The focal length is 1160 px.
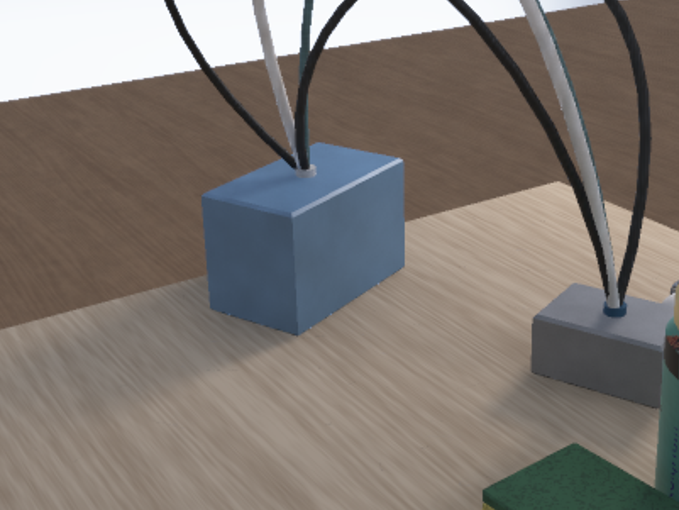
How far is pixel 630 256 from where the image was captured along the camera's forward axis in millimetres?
620

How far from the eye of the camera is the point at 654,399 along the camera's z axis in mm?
611

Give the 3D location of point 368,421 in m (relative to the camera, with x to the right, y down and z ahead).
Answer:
(0.015, 0.087, 0.617)

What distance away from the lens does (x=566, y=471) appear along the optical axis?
505mm

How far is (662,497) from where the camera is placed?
0.485 meters

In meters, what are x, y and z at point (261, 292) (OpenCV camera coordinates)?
(-0.047, 0.022, 0.711)

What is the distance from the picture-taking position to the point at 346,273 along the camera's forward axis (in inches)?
28.91

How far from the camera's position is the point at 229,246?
714 mm

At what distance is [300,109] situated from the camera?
696 millimetres

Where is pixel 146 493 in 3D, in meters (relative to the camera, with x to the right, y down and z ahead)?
(-0.092, 0.114, 0.566)

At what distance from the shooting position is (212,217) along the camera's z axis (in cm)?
71.4

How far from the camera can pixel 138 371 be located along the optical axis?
26.62 inches
